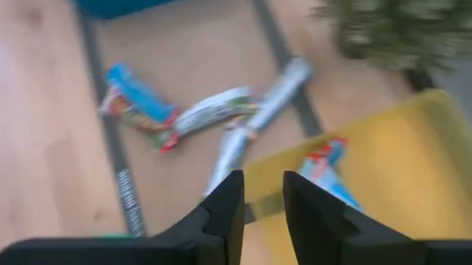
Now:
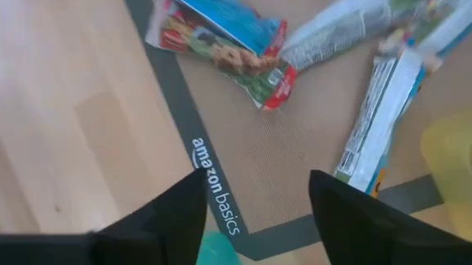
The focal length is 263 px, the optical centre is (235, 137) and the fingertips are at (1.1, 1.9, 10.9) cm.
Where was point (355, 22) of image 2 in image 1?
[209, 111]
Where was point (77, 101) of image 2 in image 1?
[48, 142]
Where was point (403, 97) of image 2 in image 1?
[234, 152]
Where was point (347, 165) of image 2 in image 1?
[205, 189]
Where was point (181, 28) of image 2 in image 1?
[120, 105]
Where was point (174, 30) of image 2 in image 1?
[116, 106]
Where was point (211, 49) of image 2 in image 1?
[134, 118]
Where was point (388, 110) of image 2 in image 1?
[226, 158]
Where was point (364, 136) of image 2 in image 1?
[214, 172]
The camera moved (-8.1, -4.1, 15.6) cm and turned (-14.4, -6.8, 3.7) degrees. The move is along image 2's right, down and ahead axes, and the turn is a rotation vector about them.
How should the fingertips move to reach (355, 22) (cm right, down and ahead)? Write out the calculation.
Match in image 1: (209, 111)
Lens distortion: small
Corrected for the turn = (209, 111) rotated by (14.4, 6.8, -3.7) degrees = (236, 42)
Shift in x = 236 - 355 = -119 px
Pixels from centre = 236 - 235 = 1 px
Depth = (focal length · move right - pixels from centre · move ahead) / shift = (263 · (-8.1) - 1 · 15.6) / (-119) = (-2130.3 - 15.6) / (-119) = -2145.9 / (-119) = 18.0 cm
Right of the camera = (x - centre x) · depth / focal length = (355 - 235) · 18.0 / 263 = 8.2 cm
Down from the camera = (y - centre y) · depth / focal length = (22 - 137) · 18.0 / 263 = -7.9 cm
From the fingertips = (right, down, depth) - fingertips = (8.2, -7.9, 18.0) - (1.1, 1.9, 10.9) = (7.1, -9.8, 7.1) cm
Would the fingertips close on that exact spot? no
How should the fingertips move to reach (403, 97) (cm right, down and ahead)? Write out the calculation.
Match in image 1: (234, 152)
Lens distortion: small
Corrected for the turn = (234, 152) rotated by (14.4, 6.8, -3.7) degrees = (265, 84)
Shift in x = 265 - 403 = -138 px
Pixels from centre = 265 - 235 = 30 px
Depth = (focal length · move right - pixels from centre · move ahead) / shift = (263 · (-8.1) - 30 · 15.6) / (-138) = (-2130.3 - 468) / (-138) = -2598.3 / (-138) = 18.8 cm
Right of the camera = (x - centre x) · depth / focal length = (403 - 235) · 18.8 / 263 = 12.0 cm
Down from the camera = (y - centre y) · depth / focal length = (97 - 137) · 18.8 / 263 = -2.9 cm
From the fingertips = (right, down, depth) - fingertips = (12.0, -2.9, 18.8) - (1.1, 1.9, 10.9) = (10.9, -4.8, 7.9) cm
Would the fingertips close on that exact spot? no
